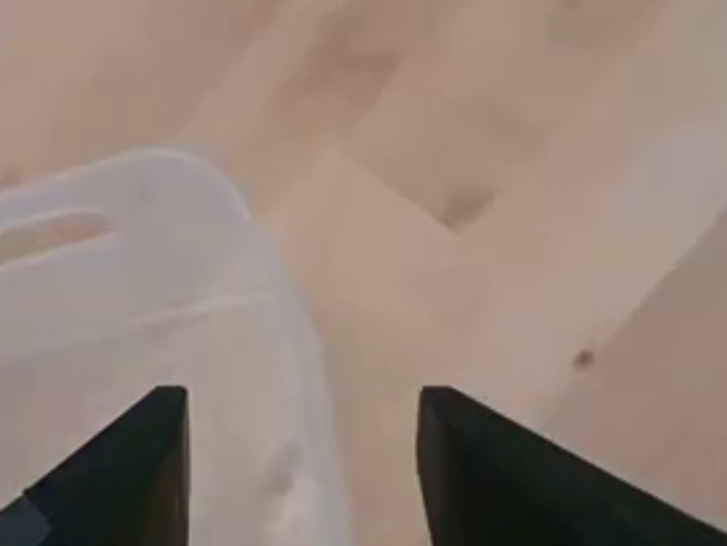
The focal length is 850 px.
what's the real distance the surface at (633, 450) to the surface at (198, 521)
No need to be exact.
Around 5 inches
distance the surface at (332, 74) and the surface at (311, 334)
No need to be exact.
Around 3 inches
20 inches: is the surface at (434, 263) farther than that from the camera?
No
